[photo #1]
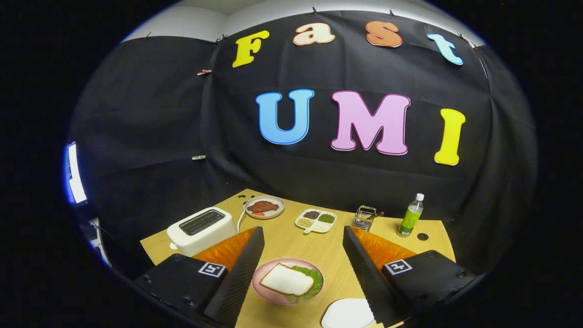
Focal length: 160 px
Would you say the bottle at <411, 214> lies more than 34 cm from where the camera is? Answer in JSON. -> {"value": true}
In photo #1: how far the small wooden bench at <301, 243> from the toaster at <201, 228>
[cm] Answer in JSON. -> {"value_cm": 34.1}
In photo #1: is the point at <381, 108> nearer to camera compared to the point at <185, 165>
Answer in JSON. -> {"value": true}
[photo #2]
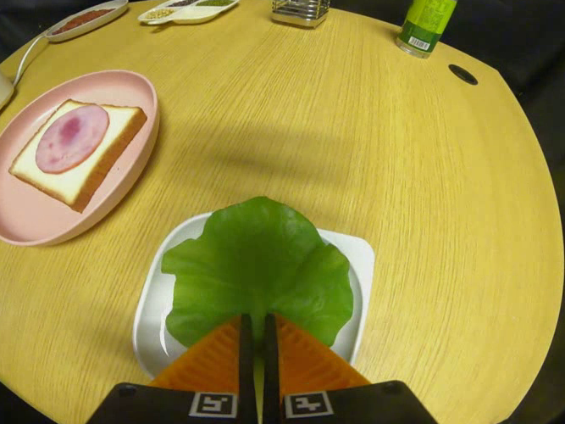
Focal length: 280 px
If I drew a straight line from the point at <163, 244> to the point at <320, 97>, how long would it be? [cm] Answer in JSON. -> {"value_cm": 21.5}
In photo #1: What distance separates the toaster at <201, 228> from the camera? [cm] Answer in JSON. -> {"value_cm": 35.8}
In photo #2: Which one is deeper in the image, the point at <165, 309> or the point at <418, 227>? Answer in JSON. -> {"value": "point at <418, 227>"}
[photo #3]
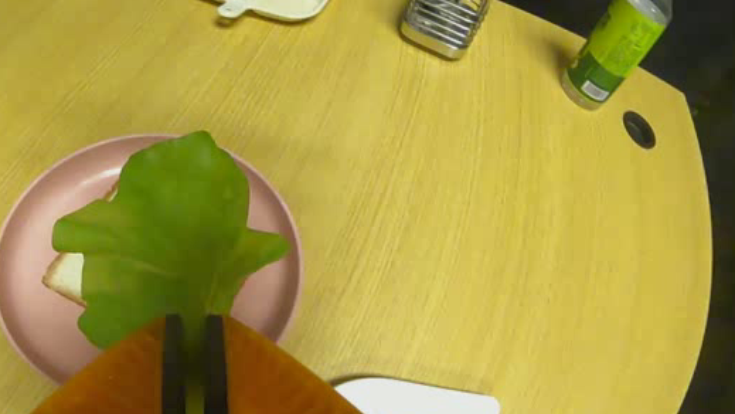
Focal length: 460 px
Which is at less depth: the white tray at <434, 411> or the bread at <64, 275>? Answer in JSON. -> {"value": "bread"}
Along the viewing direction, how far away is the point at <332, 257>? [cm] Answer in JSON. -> {"value_cm": 32.2}
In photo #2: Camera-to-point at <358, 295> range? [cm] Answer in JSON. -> {"value_cm": 17.6}
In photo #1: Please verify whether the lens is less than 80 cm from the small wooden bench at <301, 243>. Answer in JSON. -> {"value": true}
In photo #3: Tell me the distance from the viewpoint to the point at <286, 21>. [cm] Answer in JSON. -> {"value_cm": 42.2}
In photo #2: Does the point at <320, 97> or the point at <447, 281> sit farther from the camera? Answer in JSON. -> {"value": "point at <320, 97>"}
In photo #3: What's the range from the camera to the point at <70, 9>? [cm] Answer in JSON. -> {"value_cm": 36.9}
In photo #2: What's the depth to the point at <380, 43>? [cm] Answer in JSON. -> {"value_cm": 32.7}
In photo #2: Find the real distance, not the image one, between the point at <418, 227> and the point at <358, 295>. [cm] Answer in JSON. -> {"value_cm": 8.3}
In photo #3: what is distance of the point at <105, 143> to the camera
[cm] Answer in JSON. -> {"value_cm": 27.7}
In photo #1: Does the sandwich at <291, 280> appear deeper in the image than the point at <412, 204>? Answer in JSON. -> {"value": false}
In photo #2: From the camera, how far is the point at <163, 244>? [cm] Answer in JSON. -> {"value_cm": 17.2}
